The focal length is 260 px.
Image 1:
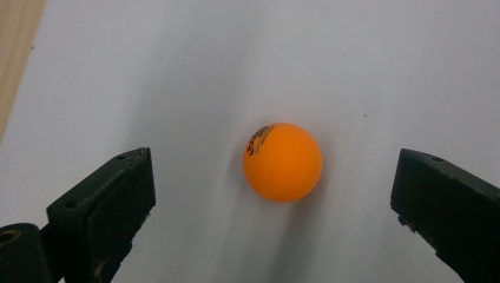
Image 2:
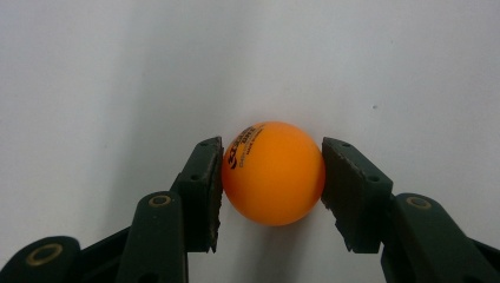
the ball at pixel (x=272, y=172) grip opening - 33 mm
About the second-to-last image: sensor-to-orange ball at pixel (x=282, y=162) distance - 117 mm
